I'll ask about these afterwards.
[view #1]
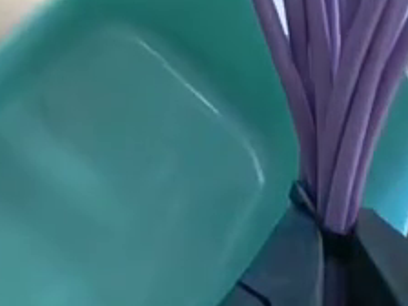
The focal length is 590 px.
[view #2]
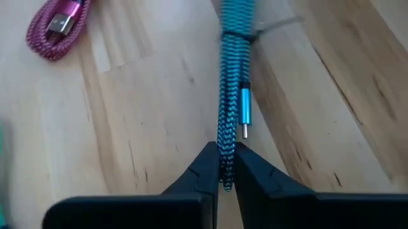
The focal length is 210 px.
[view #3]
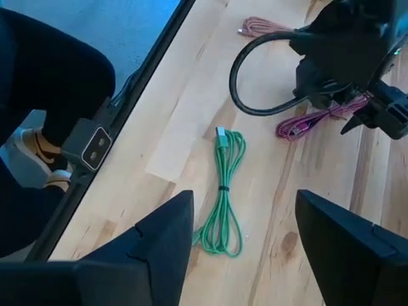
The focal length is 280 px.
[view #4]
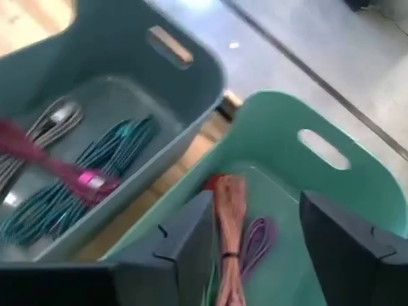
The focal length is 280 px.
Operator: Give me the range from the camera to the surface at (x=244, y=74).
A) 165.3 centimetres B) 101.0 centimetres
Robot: A)
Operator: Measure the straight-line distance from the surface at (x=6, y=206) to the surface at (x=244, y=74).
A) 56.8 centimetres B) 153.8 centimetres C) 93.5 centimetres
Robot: B)
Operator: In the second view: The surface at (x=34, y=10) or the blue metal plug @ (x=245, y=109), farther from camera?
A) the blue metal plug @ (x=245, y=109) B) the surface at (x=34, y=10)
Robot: B)
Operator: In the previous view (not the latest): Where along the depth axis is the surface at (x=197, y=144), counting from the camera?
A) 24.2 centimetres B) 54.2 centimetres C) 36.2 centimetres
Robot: C)
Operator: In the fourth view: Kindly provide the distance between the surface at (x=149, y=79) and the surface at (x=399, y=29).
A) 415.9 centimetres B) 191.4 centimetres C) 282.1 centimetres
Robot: C)
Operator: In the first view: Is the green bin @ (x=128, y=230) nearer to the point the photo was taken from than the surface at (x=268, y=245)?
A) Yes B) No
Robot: B)
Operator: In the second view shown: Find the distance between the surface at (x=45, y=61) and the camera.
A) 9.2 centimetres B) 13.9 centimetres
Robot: B)
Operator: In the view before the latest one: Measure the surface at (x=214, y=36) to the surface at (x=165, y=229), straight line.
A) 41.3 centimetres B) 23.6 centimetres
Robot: A)
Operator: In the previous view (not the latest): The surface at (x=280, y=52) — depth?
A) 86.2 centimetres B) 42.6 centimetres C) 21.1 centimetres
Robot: B)
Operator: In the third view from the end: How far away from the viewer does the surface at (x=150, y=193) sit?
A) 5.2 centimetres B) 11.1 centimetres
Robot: B)
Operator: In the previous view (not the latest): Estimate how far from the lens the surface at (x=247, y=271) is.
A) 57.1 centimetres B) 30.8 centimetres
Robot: B)
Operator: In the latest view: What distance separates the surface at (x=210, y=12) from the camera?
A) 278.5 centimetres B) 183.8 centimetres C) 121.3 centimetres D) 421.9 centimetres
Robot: B)
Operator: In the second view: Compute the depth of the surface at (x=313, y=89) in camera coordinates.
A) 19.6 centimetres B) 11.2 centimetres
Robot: B)
